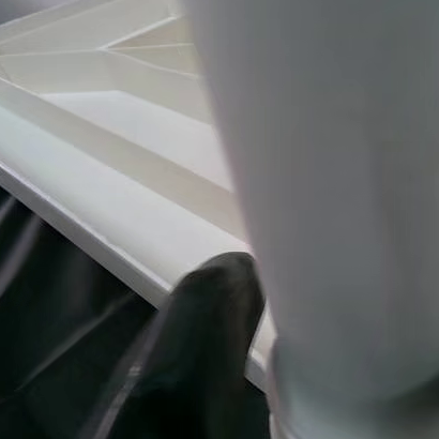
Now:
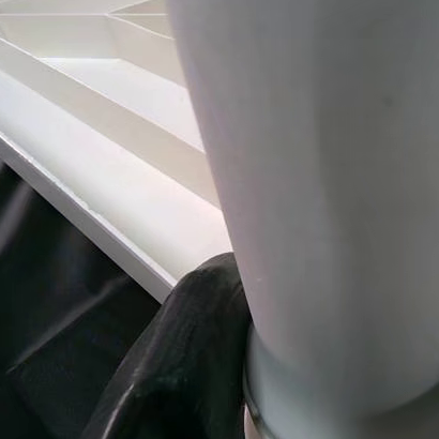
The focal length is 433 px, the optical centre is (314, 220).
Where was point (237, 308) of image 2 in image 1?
on the gripper
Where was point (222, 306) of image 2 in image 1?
on the gripper
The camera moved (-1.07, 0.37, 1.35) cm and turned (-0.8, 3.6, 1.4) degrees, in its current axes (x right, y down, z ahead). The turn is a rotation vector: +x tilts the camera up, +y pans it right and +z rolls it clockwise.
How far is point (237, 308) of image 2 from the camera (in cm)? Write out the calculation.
Same point in image 1: it moves with the camera, so can't triangulate
Depth by eye ≈ 6.8 cm
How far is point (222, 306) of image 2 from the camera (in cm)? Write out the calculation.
Same point in image 1: it moves with the camera, so can't triangulate
Depth by eye ≈ 6.5 cm
